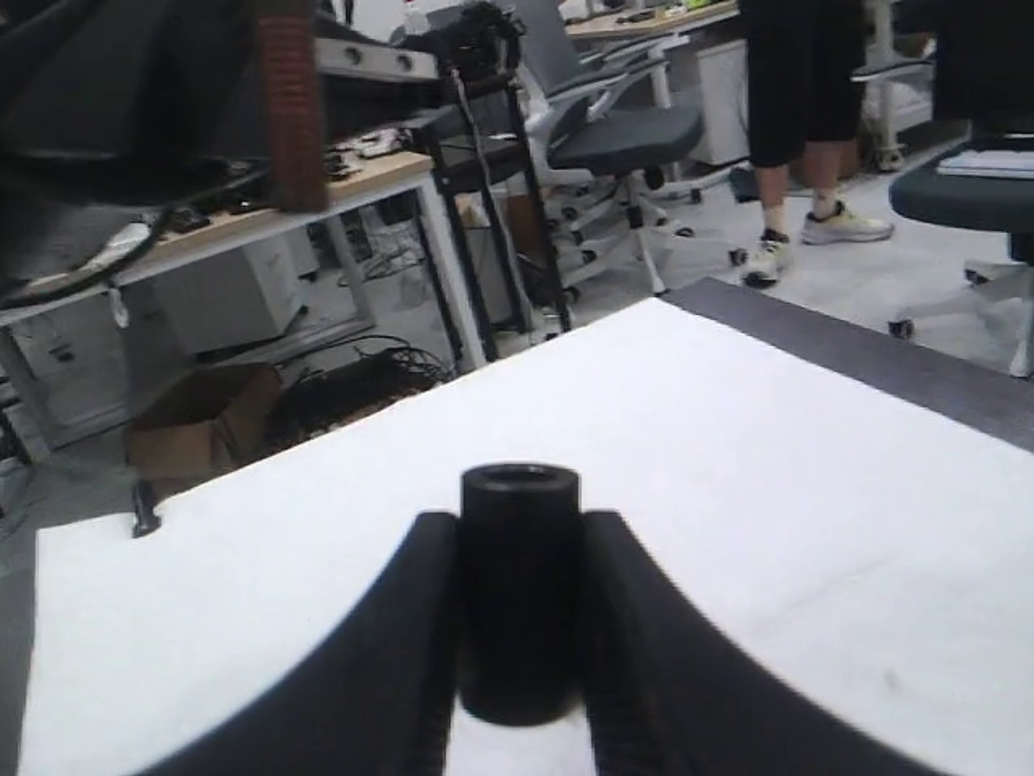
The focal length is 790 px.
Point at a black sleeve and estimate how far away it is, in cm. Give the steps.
Pixel: (521, 598)
Endpoints: (520, 463), (520, 726)
Apparent size = 726 - 463 = 263 px
True size ≈ 3.4 cm
Depth = focal length * true size / apparent size = 790 * 3.4 / 263 = 10.2 cm
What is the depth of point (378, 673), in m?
0.075
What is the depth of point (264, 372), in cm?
214.2
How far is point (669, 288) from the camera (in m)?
2.543
